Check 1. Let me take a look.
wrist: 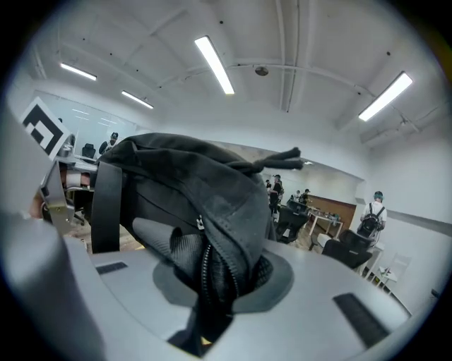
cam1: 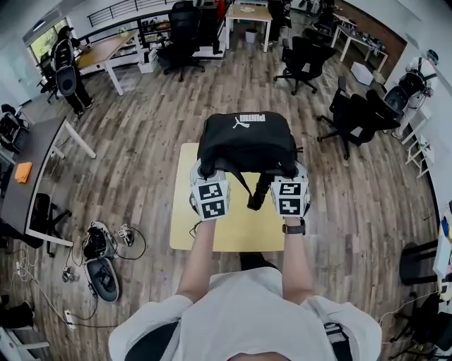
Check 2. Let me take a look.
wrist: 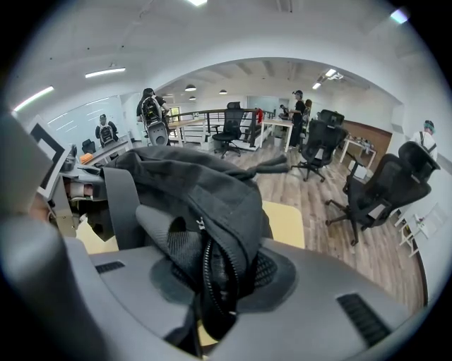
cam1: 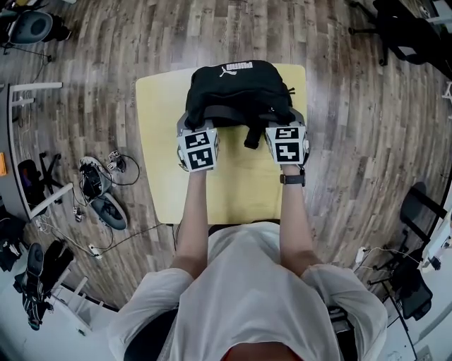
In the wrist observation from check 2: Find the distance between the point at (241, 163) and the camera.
2.11 m.
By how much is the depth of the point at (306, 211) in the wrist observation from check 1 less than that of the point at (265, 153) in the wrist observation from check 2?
1.05 m.
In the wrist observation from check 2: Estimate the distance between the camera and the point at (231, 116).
2.22 m.
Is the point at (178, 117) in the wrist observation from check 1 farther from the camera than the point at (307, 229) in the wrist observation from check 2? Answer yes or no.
Yes.
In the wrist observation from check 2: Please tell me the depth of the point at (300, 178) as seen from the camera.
1.65 m.
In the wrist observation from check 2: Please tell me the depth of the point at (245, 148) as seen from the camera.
2.64 m.
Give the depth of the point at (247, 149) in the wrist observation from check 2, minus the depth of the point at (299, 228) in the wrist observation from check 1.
1.06 m.
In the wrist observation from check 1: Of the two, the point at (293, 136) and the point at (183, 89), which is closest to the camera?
The point at (293, 136).
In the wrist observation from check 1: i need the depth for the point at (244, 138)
2.94 m.
